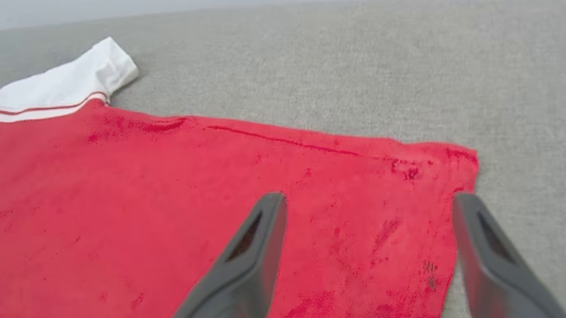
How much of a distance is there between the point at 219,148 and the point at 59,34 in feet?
1.172

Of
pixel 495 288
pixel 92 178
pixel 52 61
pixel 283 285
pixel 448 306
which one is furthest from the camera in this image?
pixel 52 61

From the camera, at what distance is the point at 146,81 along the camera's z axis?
0.384 metres

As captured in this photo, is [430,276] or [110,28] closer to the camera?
[430,276]

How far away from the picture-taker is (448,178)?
0.726 feet

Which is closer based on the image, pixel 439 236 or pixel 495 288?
pixel 495 288

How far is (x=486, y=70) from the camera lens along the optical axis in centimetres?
28.2

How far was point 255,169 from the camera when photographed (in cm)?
26.9

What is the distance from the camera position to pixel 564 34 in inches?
11.45

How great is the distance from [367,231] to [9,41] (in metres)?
0.534

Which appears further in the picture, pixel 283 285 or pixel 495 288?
pixel 283 285

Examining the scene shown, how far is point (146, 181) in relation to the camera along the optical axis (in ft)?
0.943

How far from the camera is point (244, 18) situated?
44.1 centimetres

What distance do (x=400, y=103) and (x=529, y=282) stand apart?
0.730 ft

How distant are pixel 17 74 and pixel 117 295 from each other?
12.94 inches

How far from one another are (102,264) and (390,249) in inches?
6.27

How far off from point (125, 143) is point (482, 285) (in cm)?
28.5

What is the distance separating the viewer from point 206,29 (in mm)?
439

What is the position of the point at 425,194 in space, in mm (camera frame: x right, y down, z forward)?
(77, 19, 219)

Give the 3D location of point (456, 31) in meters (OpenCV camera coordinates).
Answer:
(0.140, -0.105, 0.329)

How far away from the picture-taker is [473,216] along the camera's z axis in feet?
0.291

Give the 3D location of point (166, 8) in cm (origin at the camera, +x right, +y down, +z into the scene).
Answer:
(-17.6, -23.3, 70.4)

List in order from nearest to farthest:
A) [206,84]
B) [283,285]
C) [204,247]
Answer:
[283,285], [204,247], [206,84]
